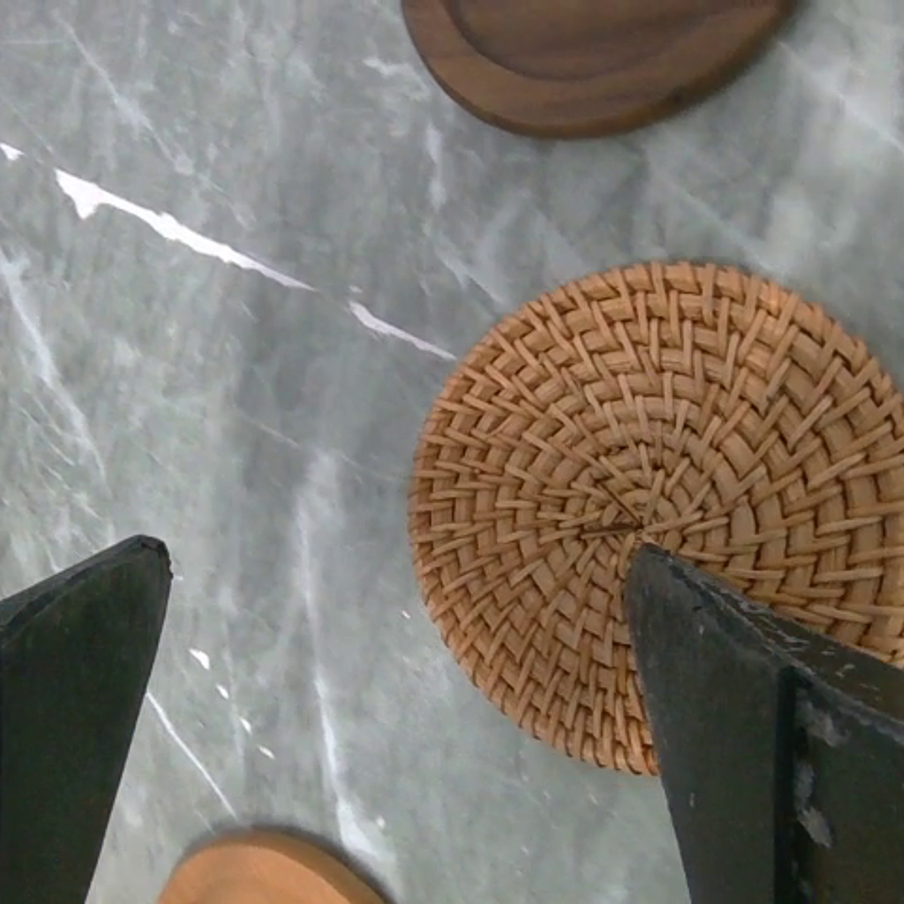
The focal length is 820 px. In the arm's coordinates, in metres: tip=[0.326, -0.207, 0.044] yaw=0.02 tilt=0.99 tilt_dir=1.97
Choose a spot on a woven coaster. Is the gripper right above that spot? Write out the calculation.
Woven coaster: pixel (669, 413)
Going straight down, the gripper lands at: (449, 542)
Offset right in the image ≈ 0.045 m
Offset up in the image ≈ 0.026 m
Image right, in the arm's axes = (cos(yaw), sin(yaw)) = (cos(0.02), sin(0.02)) = (1.000, 0.020)
Image up, in the arm's axes = (-sin(yaw), cos(yaw)) = (-0.020, 1.000)
Move = offset right × image right + offset up × image up = 0.045 × (1.000, 0.020) + 0.026 × (-0.020, 1.000) = (0.044, 0.027) m
Target = tip + move = (0.326, -0.207) + (0.044, 0.027) = (0.370, -0.180) m
Length of the move = √(0.044² + 0.027²) = 0.052 m
Lined up (within 0.02 m)? 0.052 ≥ 0.02, so no
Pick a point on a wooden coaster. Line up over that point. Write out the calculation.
Wooden coaster: pixel (564, 66)
Going straight down, the gripper lands at: (449, 542)
Offset right in the image ≈ 0.023 m
Offset up in the image ≈ 0.095 m
Image right, in the arm's axes = (cos(yaw), sin(yaw)) = (cos(0.02), sin(0.02)) = (1.000, 0.020)
Image up, in the arm's axes = (-sin(yaw), cos(yaw)) = (-0.020, 1.000)
Move = offset right × image right + offset up × image up = 0.023 × (1.000, 0.020) + 0.095 × (-0.020, 1.000) = (0.021, 0.095) m
Target = tip + move = (0.326, -0.207) + (0.021, 0.095) = (0.347, -0.112) m
Length of the move = √(0.021² + 0.095²) = 0.097 m
Lined up already (within 0.02 m)? 0.097 ≥ 0.02, so no
